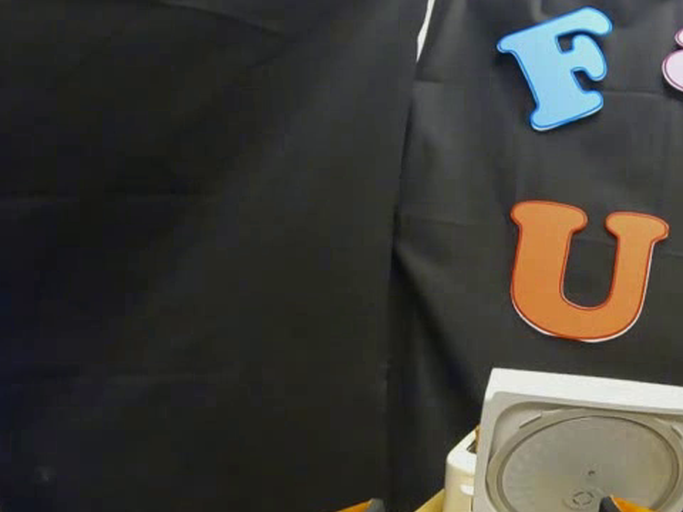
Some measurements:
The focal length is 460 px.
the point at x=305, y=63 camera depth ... 82.9 centimeters.
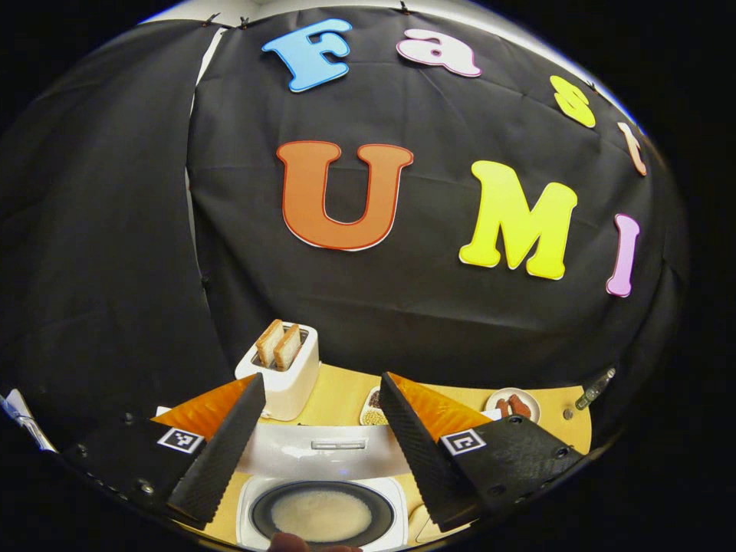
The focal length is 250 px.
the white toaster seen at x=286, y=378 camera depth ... 36.8 centimeters.
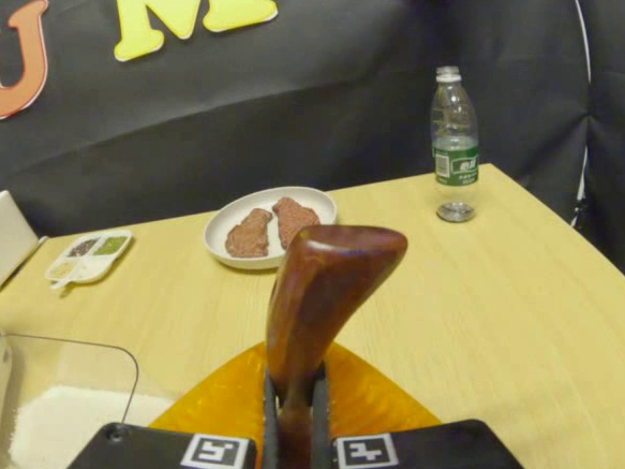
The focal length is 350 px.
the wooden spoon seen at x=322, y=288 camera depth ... 8.5 centimeters.
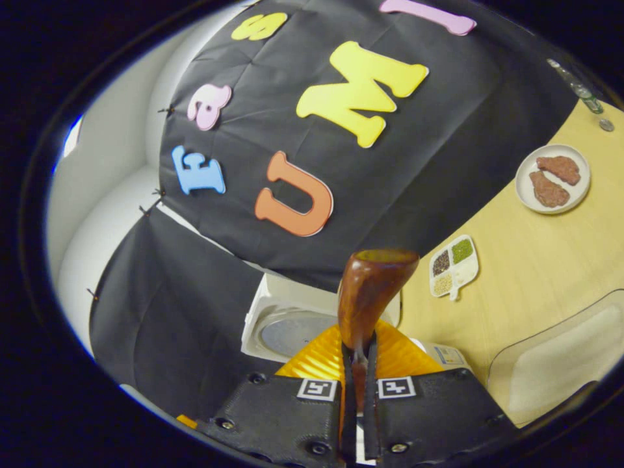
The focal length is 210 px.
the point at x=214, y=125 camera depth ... 69.0 centimeters.
